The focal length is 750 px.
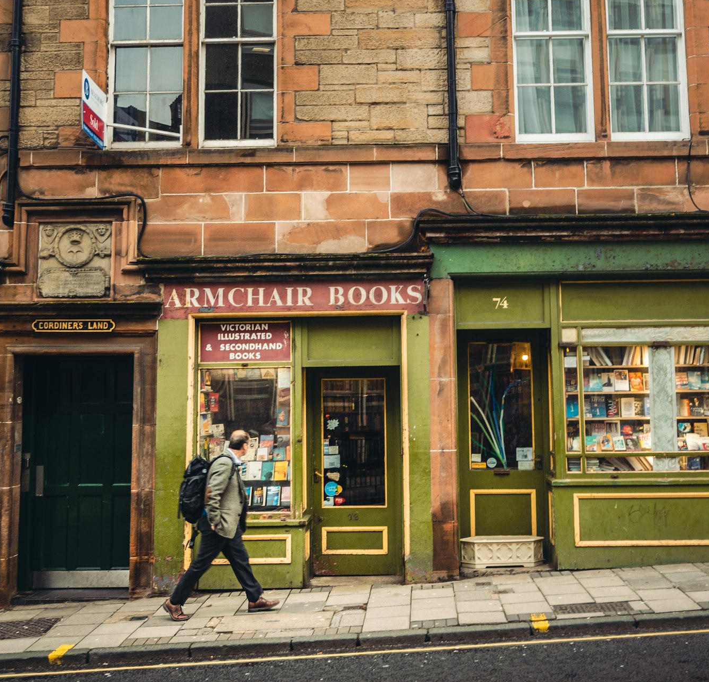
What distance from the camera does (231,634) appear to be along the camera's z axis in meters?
6.94

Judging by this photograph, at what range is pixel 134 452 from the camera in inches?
345

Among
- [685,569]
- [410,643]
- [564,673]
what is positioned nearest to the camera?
[564,673]

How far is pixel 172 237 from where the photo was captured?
9026 millimetres

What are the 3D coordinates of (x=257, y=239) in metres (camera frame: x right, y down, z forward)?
(-1.15, -1.22, 8.96)

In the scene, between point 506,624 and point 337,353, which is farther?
point 337,353

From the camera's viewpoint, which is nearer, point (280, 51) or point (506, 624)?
point (506, 624)

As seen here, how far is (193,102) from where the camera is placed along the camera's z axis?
30.4 feet

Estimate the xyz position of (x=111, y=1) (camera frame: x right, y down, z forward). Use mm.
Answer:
(-3066, -4288, 9488)

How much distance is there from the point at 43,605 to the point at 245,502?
2.89 m

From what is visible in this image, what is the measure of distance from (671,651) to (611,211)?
4.96 metres

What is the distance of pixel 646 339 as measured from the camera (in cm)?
875

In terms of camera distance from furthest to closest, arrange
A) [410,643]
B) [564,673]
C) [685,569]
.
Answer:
[685,569] > [410,643] > [564,673]

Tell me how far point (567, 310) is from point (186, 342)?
4517 mm

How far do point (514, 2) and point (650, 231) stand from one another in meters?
3.40

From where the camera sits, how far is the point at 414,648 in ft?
21.2

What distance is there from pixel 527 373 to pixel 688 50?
4395 millimetres

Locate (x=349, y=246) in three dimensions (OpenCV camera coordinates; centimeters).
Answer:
(-5, -112, 887)

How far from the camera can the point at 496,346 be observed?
929 centimetres

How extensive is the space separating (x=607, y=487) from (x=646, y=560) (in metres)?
0.91

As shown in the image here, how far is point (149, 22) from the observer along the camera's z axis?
9505 millimetres

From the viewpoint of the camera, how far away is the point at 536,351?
923 cm

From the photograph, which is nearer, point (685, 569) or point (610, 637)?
point (610, 637)
